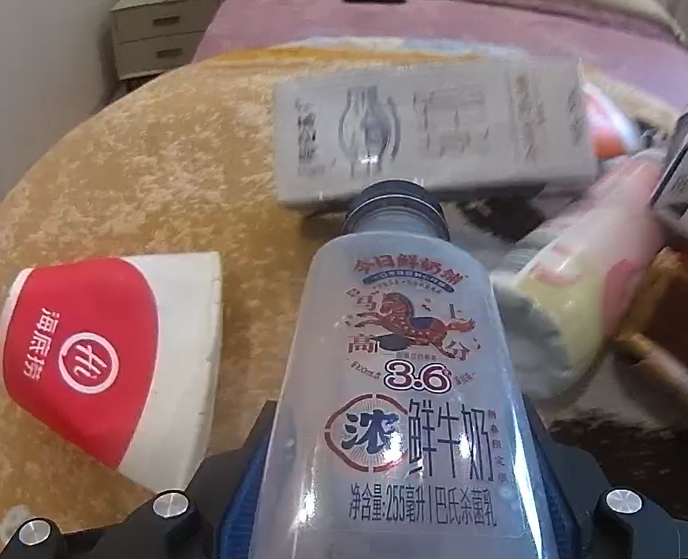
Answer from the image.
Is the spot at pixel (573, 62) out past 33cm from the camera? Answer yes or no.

No

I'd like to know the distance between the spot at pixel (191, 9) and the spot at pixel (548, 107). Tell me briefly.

Close to 193.6cm.

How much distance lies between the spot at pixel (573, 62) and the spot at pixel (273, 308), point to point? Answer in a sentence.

I get 15.8cm.

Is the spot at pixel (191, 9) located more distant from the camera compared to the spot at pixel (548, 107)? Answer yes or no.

Yes

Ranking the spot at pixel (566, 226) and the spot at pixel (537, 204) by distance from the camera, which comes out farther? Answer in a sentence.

The spot at pixel (537, 204) lies farther out.

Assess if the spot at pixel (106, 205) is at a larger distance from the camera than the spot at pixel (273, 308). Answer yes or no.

Yes

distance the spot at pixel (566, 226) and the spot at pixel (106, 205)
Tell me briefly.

roughly 21.5cm

